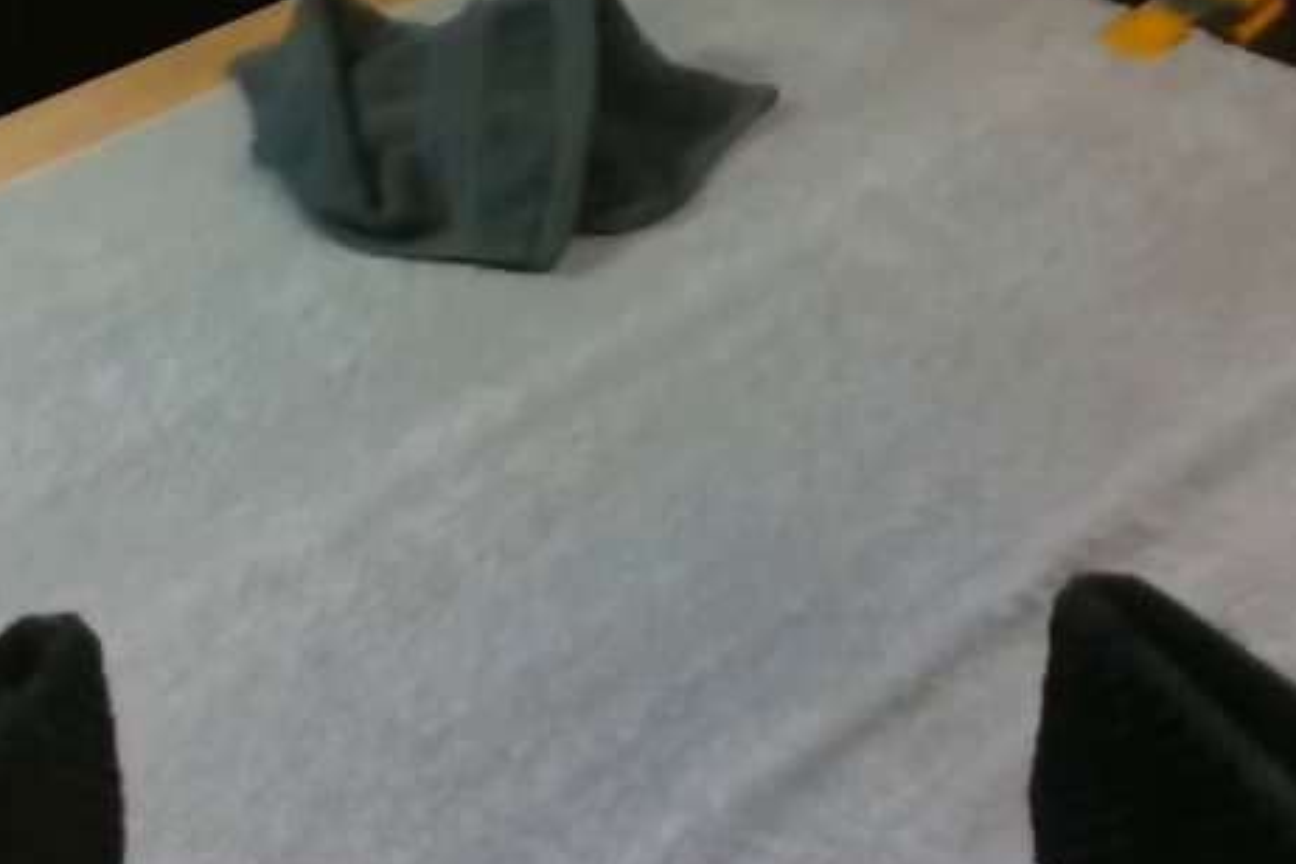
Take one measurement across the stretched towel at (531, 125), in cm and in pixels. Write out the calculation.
Actual span ≈ 21.0 cm
Opposite edges: (255, 134), (752, 118)
Apparent span = sqrt((752 - 255)^2 + (134 - 118)^2) = 497 px
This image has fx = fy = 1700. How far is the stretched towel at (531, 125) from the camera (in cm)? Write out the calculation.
Distance = focal length * actual span / apparent span = 1700 * 21.0 / 497 = 71.8 cm
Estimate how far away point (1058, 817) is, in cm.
9.9
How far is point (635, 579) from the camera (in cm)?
52.1
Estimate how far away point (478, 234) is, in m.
0.664
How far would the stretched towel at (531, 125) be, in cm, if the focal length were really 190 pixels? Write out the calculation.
Distance = focal length * actual span / apparent span = 190 * 21.0 / 497 = 8.0 cm
